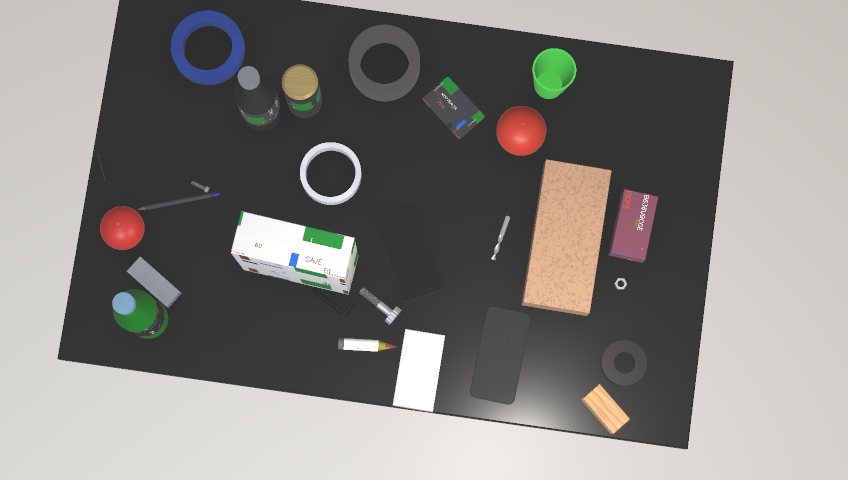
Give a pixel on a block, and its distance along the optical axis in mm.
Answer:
[605,409], 2505 mm

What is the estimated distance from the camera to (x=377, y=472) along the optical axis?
3.167 metres

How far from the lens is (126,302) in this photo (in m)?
2.322

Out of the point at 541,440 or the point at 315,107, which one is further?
the point at 541,440

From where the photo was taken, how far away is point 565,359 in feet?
8.363

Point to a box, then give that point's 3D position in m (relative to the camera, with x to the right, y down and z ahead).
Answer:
[295, 252], at (-0.180, 0.017, 2.366)

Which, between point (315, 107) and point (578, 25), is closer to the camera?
point (315, 107)

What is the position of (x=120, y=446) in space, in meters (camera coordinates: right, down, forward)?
(-0.568, 0.386, 3.168)

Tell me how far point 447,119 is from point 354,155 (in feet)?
0.512

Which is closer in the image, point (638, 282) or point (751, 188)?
point (638, 282)

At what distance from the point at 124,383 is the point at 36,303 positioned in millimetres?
227

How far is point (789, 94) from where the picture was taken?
3278mm

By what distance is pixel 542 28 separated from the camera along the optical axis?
10.795 ft

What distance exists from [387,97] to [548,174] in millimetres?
272

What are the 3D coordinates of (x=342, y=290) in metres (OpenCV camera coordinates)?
(-0.121, 0.075, 2.517)

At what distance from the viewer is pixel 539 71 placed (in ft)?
8.482

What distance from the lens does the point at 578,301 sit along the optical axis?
2.514 m

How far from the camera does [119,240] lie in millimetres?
2512

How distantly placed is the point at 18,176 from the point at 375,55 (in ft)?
3.129
